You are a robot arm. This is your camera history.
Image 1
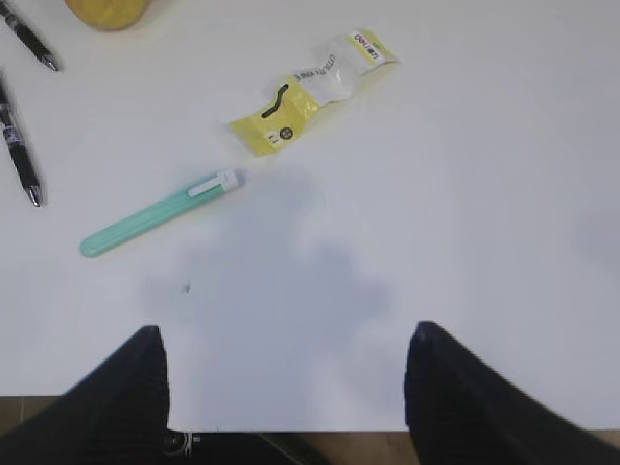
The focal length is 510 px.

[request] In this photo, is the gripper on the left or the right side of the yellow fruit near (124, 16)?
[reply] Right.
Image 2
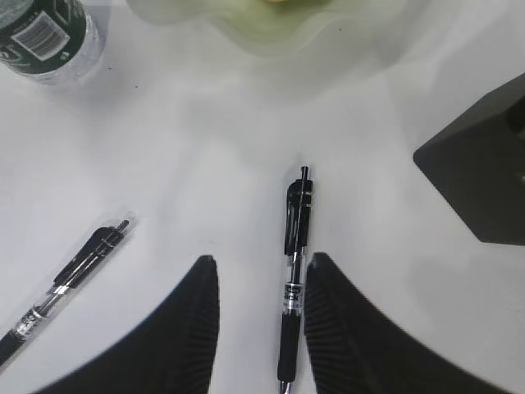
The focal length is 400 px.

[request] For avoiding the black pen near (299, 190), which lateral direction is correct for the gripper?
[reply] Left.
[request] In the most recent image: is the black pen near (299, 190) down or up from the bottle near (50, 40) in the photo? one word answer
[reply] Down.
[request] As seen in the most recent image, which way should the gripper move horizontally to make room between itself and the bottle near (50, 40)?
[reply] Right.
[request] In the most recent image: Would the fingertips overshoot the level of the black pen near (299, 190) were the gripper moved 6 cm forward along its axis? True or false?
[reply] False.
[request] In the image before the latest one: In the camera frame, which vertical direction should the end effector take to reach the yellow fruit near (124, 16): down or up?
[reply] Up.
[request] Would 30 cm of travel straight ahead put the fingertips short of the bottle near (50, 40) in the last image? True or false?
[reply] False.
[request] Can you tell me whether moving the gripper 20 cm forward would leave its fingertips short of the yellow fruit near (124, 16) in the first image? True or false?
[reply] True.
